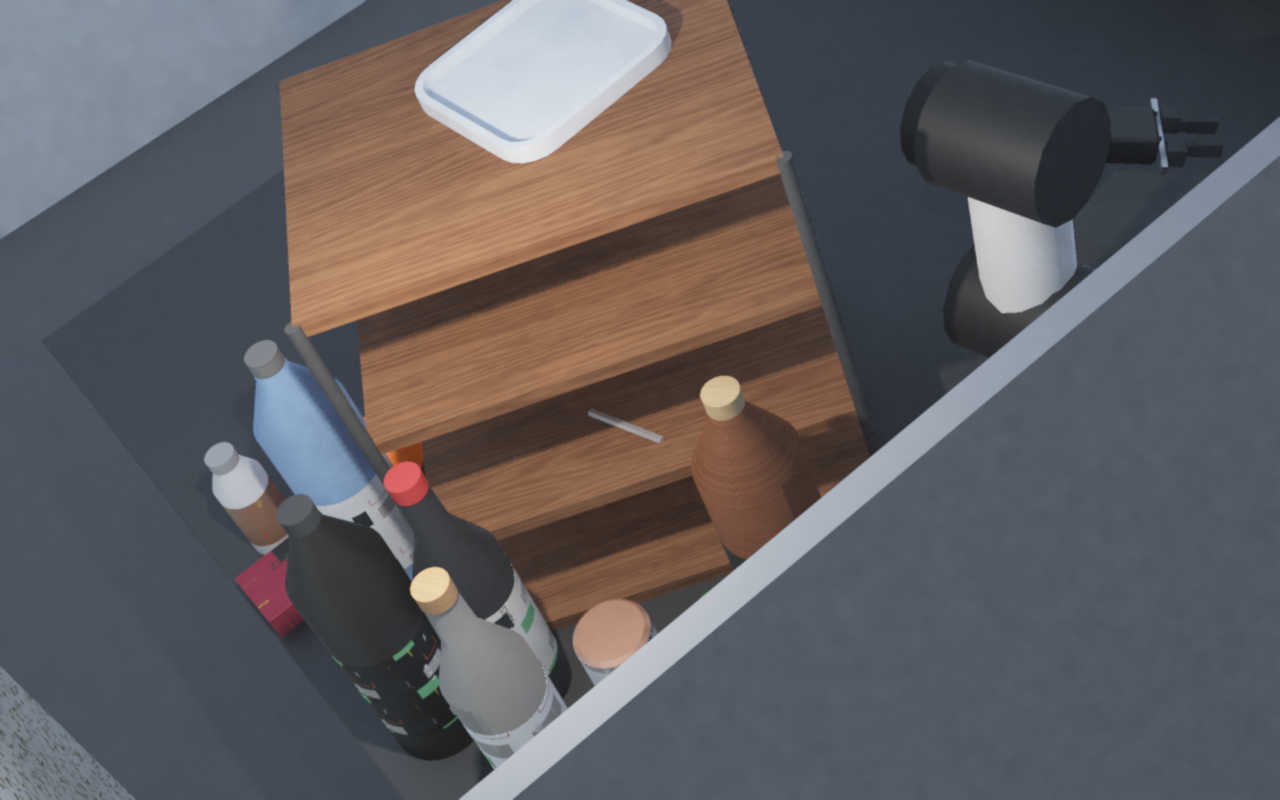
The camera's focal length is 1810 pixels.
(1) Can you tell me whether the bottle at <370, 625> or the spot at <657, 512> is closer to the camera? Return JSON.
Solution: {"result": "bottle at <370, 625>"}
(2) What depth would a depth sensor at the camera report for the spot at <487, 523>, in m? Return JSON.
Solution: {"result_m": 1.54}
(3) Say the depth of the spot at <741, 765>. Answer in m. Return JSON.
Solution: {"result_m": 0.97}
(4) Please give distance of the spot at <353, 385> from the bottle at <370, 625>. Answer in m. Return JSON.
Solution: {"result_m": 0.54}
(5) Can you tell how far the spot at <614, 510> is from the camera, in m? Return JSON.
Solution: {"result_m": 1.69}
